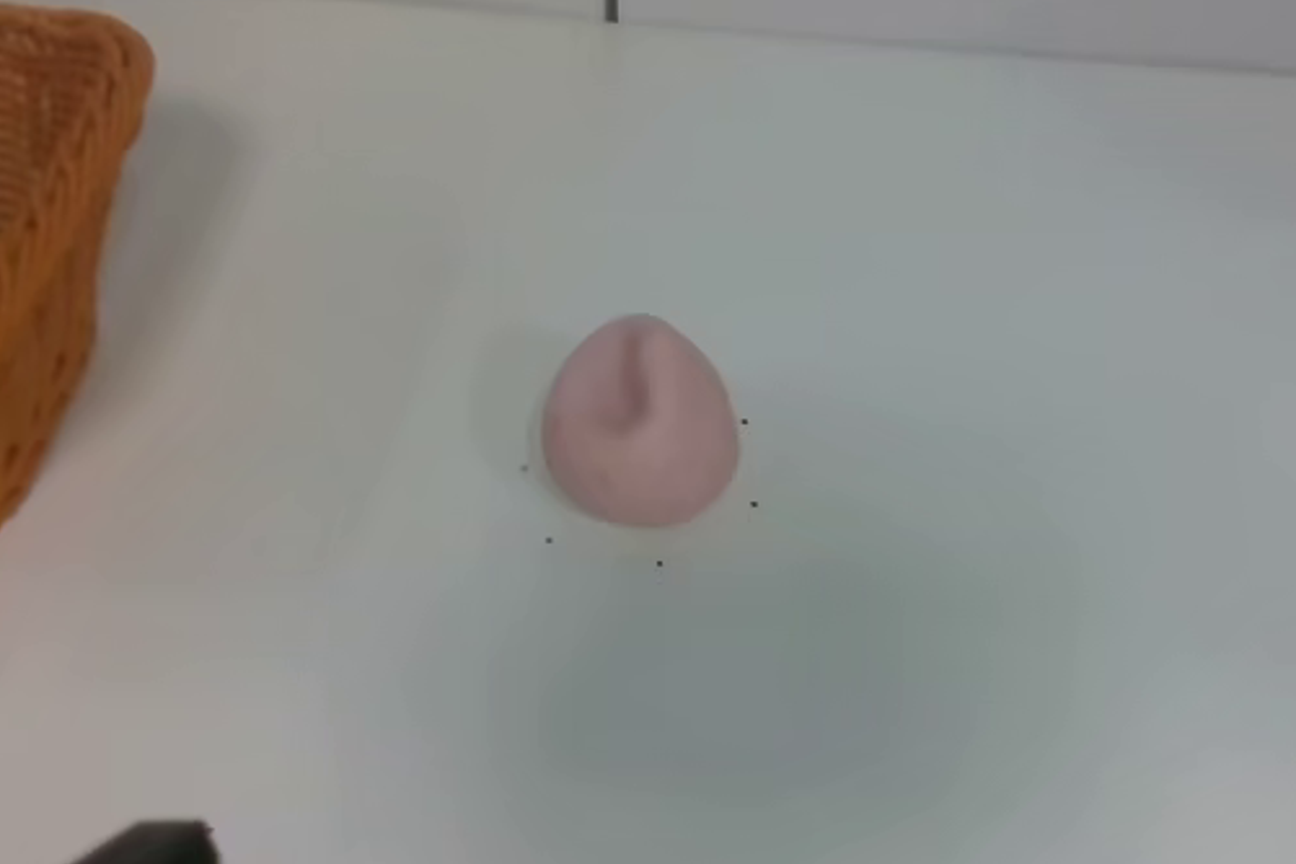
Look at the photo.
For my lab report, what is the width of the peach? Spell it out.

seven centimetres

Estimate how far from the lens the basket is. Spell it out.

forty-five centimetres

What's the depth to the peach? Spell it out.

forty-nine centimetres

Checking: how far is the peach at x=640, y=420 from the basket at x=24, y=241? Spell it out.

eighteen centimetres

